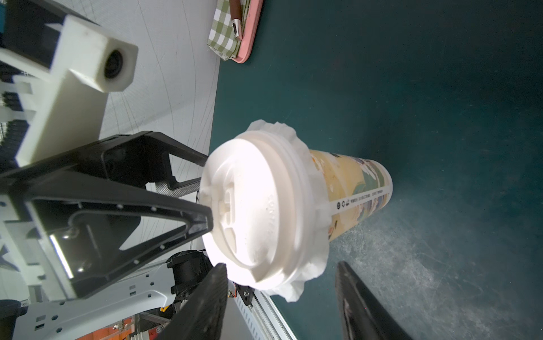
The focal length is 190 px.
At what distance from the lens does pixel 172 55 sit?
0.521m

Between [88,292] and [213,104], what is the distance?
0.605 m

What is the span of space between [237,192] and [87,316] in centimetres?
37.3

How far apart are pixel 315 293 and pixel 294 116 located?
27.2 cm

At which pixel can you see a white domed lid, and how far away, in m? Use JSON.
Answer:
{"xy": [258, 212], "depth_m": 0.103}

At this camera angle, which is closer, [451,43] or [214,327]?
[214,327]

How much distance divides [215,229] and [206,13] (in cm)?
60.7

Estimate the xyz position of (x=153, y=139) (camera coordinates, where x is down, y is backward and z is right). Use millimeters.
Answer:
(-22, -166, -106)

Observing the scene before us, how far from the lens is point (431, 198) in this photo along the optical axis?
7.56 inches

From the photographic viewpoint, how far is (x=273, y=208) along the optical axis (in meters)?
0.097

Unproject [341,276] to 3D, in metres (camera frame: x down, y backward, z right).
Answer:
(0.044, -0.081, 0.029)

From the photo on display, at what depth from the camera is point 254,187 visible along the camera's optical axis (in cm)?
10.4

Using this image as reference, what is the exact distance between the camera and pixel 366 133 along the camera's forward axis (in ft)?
0.791

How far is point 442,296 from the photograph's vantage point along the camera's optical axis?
0.609 feet

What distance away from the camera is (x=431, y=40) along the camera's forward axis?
0.630 feet

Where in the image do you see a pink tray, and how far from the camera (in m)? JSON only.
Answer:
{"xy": [250, 38], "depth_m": 0.411}

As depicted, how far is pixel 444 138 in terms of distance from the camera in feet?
0.606

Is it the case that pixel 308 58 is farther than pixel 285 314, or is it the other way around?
pixel 285 314

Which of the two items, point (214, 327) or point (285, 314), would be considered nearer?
point (214, 327)
